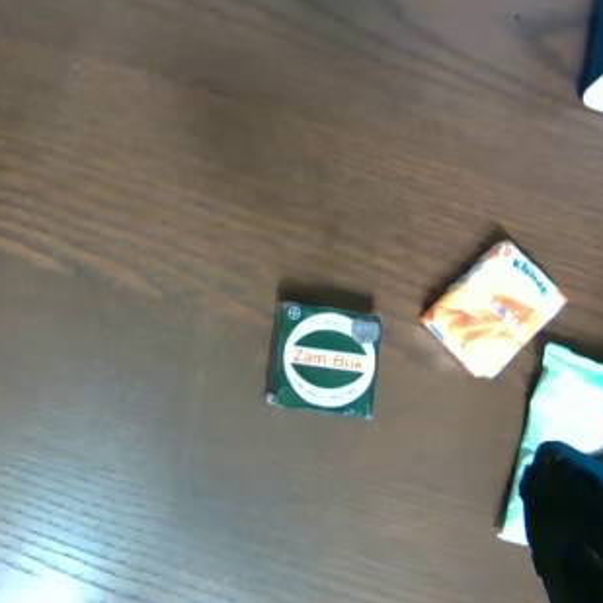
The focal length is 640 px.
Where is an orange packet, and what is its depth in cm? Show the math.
Location: (502, 303)
Opposite edges: (453, 352), (537, 268)
Apparent size = sqrt((537 - 453)^2 + (352 - 268)^2) = 119 px
Physical size: about 7.5 cm
Distance = focal length * physical size / apparent size = 640 * 7.5 / 119 = 40.3 cm
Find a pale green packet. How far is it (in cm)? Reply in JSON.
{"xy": [596, 406], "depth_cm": 41.2}
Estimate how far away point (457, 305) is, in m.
0.40
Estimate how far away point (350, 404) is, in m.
0.38
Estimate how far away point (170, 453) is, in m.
0.40
